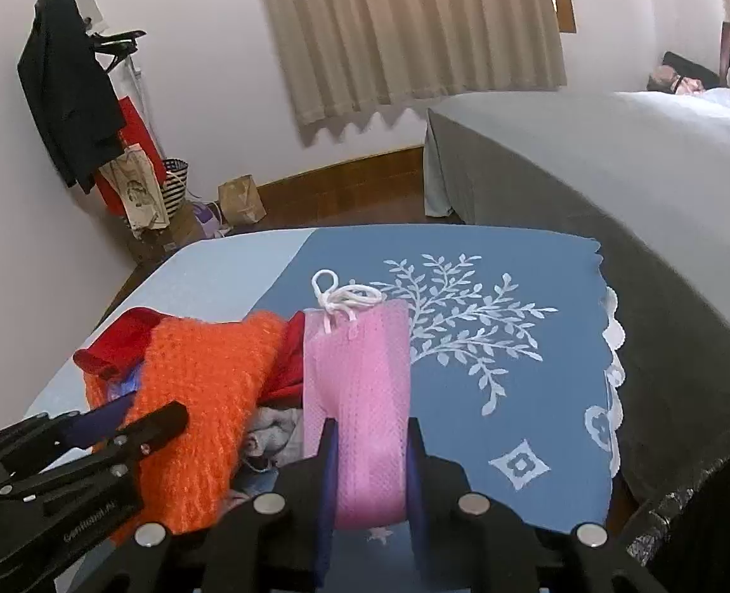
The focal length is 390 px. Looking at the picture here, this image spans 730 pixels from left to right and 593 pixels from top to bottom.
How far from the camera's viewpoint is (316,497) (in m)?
0.079

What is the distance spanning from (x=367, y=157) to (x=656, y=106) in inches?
58.93

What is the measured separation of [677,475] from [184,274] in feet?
1.842

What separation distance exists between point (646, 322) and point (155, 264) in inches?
67.31

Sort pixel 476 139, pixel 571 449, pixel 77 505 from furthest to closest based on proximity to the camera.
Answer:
pixel 476 139, pixel 571 449, pixel 77 505

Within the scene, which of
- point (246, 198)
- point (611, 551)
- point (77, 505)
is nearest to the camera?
point (611, 551)

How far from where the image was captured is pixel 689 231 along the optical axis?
0.407 metres

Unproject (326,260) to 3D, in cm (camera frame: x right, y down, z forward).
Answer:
(-4.1, -4.0, 42.2)

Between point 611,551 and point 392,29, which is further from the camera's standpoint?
point 392,29

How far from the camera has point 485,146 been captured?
1015mm

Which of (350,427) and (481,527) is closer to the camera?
(481,527)

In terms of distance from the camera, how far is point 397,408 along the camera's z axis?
0.409ft

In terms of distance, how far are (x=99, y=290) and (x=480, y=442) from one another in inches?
64.10

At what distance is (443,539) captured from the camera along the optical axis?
0.068 meters

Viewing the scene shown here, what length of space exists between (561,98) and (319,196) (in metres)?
1.386

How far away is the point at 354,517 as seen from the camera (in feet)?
0.349

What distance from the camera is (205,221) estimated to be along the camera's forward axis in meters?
1.972

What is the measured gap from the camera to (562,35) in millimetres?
1699

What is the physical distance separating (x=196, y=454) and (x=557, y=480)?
0.186m

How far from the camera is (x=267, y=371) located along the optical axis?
0.661 ft

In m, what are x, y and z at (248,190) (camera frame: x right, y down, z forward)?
(-0.634, -0.588, 2.014)

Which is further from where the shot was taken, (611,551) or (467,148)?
(467,148)

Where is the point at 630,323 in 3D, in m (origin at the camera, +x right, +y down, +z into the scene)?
(0.416, 0.031, 0.508)
